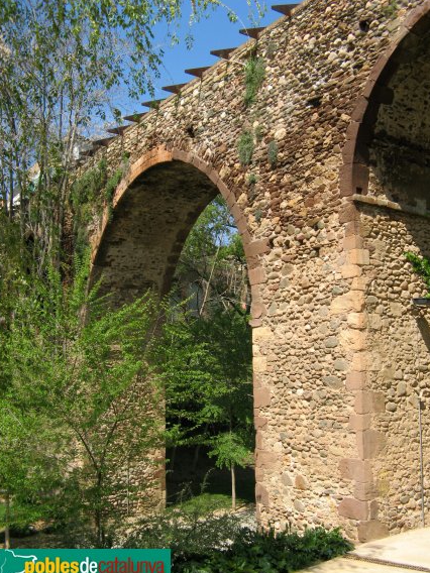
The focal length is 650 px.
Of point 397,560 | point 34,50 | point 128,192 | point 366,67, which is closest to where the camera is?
point 397,560

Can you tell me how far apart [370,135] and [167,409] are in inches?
141

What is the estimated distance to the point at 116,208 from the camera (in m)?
11.4

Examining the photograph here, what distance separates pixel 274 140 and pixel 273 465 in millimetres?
3834

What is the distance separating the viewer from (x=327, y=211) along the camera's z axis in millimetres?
6992

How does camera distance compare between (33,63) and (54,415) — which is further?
(33,63)

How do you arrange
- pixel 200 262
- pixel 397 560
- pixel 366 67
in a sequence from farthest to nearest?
1. pixel 200 262
2. pixel 366 67
3. pixel 397 560

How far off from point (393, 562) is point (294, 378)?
90.4 inches

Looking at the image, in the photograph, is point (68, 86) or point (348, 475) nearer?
point (348, 475)

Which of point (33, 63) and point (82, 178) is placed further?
point (82, 178)

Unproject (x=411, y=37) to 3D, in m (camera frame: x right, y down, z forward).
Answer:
(1.92, -2.44, 6.34)

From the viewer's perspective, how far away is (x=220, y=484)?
50.8ft

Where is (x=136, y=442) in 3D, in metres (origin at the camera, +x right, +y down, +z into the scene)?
(-0.74, 1.47, 6.08)

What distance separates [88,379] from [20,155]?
591 cm

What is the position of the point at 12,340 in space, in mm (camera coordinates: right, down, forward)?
(-2173, 580, 6925)

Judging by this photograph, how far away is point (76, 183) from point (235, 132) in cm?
475

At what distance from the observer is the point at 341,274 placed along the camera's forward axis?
6759 mm

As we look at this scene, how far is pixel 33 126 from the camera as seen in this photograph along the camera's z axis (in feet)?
34.7

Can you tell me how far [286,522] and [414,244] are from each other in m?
3.40

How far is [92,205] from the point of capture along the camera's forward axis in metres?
11.9

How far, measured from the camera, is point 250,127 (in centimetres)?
823

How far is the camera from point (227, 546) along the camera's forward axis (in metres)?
5.72

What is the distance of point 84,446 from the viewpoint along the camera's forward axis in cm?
583
